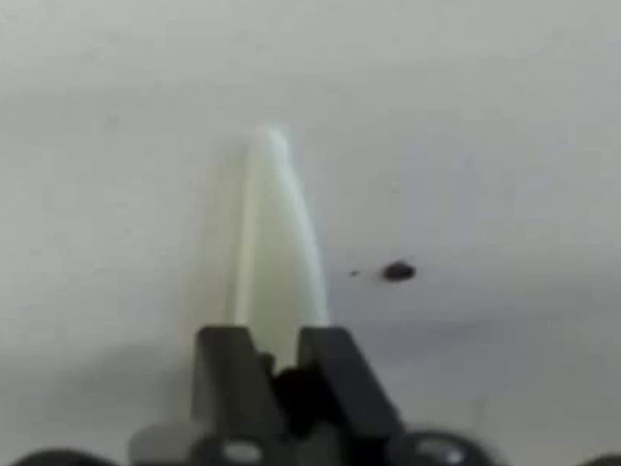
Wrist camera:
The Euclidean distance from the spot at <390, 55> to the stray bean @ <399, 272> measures 3.6 cm.
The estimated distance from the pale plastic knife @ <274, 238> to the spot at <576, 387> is 6.1 cm.
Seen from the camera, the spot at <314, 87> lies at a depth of 17.8 cm.
